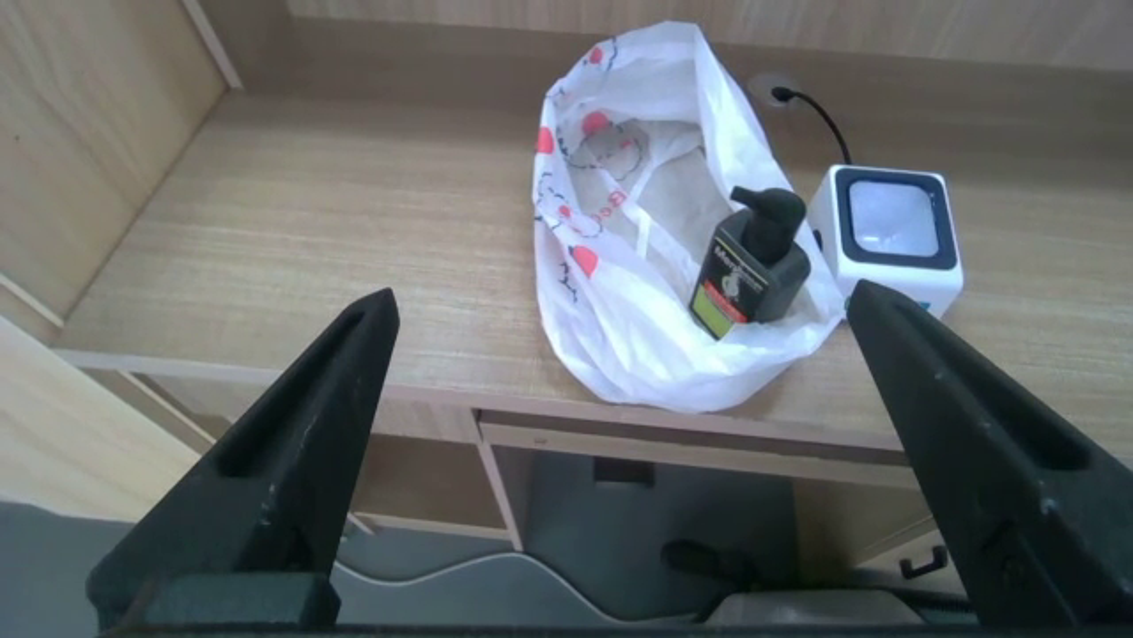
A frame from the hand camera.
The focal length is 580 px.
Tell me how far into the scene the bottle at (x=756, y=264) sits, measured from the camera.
36.9 cm.
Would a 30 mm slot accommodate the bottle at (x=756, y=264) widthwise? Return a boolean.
False
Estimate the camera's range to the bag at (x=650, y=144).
55.4 cm.
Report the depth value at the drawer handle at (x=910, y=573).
81.4 cm.
